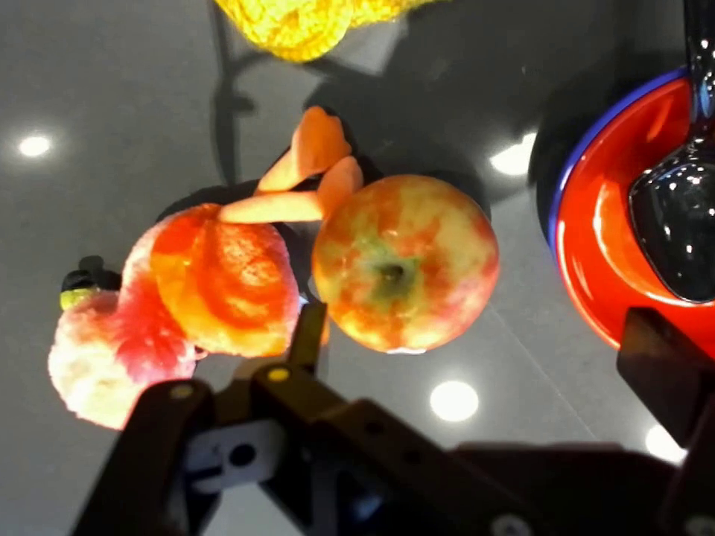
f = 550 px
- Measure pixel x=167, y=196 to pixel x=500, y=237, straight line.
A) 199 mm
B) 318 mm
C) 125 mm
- A)
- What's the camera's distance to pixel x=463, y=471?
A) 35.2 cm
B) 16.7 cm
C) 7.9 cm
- C)
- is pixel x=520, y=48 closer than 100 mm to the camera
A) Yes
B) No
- B)
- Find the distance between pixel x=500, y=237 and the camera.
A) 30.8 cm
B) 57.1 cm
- A)
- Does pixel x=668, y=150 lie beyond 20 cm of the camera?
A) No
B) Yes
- B)
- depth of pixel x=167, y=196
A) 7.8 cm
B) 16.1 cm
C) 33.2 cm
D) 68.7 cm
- C)
